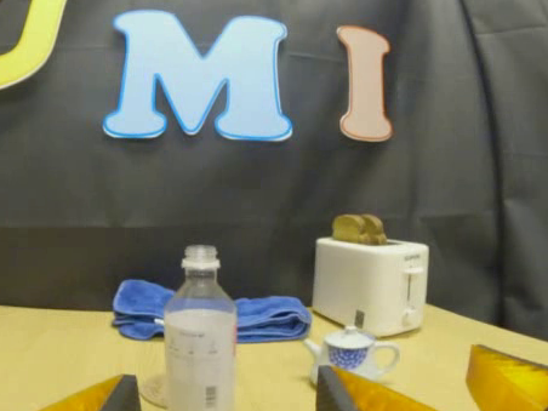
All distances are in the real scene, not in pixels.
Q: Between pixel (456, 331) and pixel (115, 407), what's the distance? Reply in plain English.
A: As the crow flies, pixel (456, 331) to pixel (115, 407) is 66.4cm.
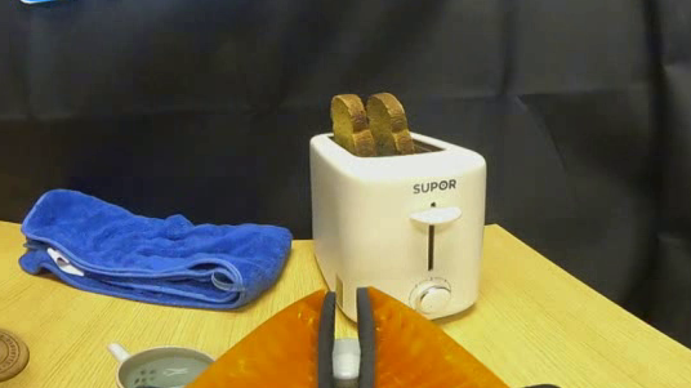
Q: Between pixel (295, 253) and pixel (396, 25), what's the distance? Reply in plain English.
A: As the crow flies, pixel (295, 253) to pixel (396, 25) is 35.8cm.
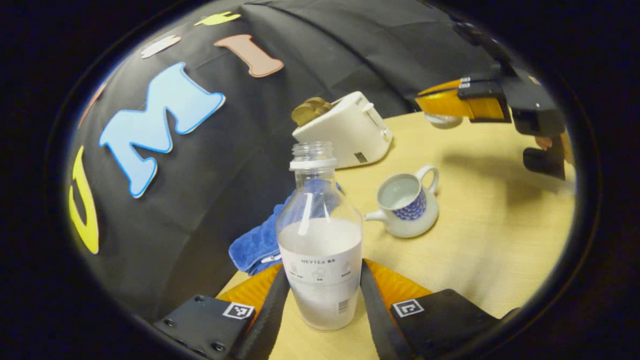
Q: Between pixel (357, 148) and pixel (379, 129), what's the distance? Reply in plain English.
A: As the crow flies, pixel (357, 148) to pixel (379, 129) is 7.4cm.
